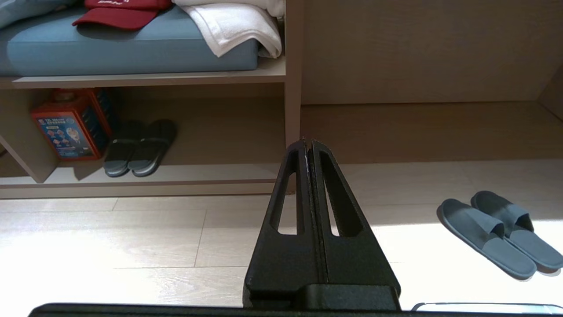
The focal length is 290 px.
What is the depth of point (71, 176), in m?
0.928
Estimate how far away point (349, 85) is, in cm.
127.9
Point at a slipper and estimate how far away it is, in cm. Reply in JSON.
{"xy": [480, 229], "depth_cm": 79.4}
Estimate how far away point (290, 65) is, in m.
0.659
